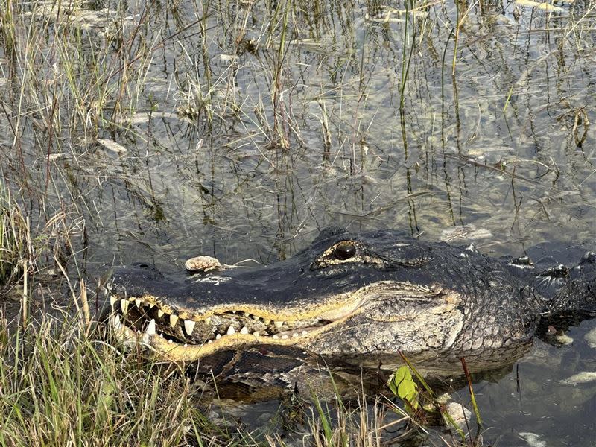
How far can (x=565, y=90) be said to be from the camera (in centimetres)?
748

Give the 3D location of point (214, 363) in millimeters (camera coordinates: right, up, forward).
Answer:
(-452, -765, 4207)

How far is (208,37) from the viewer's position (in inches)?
329

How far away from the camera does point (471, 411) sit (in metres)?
4.06

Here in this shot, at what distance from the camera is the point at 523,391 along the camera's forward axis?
14.1ft

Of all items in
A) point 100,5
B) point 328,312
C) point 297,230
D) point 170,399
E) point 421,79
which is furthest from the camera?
point 100,5

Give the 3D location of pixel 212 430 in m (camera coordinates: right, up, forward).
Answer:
(-0.41, -1.00, 3.72)

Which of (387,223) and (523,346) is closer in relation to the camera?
(523,346)

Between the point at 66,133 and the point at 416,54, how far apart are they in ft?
11.9

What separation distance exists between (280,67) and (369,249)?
8.83 feet

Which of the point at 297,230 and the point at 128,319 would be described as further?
the point at 297,230

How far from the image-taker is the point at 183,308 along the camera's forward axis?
160 inches

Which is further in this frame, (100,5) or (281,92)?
(100,5)

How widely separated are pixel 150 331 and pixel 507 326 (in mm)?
2121

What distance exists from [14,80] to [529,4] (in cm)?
564

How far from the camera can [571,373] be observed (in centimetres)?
444

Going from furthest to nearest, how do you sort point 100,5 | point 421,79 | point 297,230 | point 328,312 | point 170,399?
point 100,5 > point 421,79 > point 297,230 > point 328,312 > point 170,399

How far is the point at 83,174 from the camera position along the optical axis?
21.2 ft

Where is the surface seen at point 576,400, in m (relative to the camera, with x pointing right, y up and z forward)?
(1.51, -0.96, 4.19)

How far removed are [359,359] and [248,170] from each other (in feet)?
8.57

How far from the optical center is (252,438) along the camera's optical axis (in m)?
3.54

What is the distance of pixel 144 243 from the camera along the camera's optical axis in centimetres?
566

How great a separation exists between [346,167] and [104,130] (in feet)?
7.49
